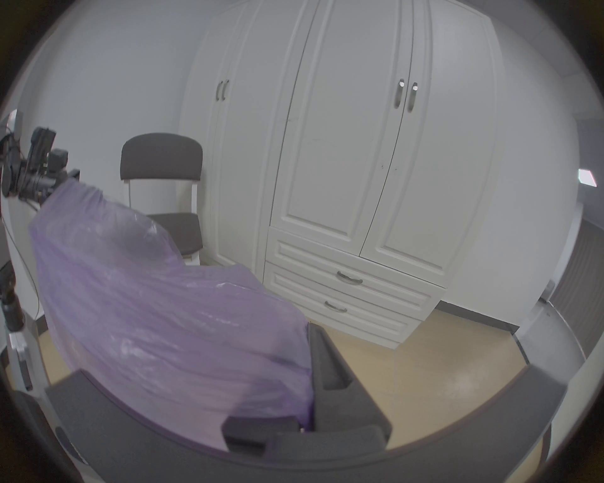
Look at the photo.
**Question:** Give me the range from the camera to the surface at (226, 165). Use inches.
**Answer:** 27.4

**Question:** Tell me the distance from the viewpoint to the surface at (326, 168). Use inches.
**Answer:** 21.6

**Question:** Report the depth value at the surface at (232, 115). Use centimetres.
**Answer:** 59.5

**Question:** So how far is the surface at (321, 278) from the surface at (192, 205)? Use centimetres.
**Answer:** 71.0

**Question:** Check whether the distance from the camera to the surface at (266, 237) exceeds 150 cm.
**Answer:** nope

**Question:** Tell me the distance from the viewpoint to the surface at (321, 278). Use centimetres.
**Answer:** 70.2

